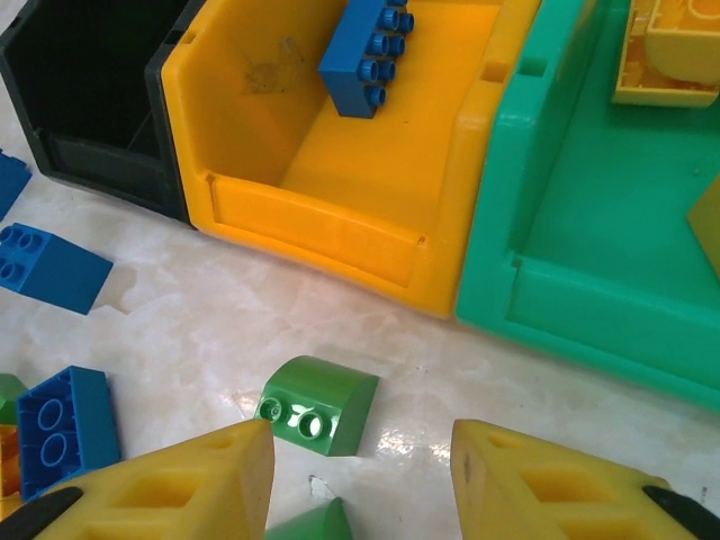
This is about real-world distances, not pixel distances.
The vector from the spot at pixel x=500, y=510 to the spot at pixel x=407, y=330 has a length of 0.117 m.
Between the spot at pixel x=17, y=191 and the spot at pixel x=554, y=84, the one closer to the camera is the spot at pixel x=554, y=84.
The distance separating the spot at pixel x=178, y=295 and the spot at pixel x=17, y=191 is roughly 0.168 m.
As for the spot at pixel x=520, y=324 and the spot at pixel x=407, y=330, the farther away is the spot at pixel x=407, y=330.
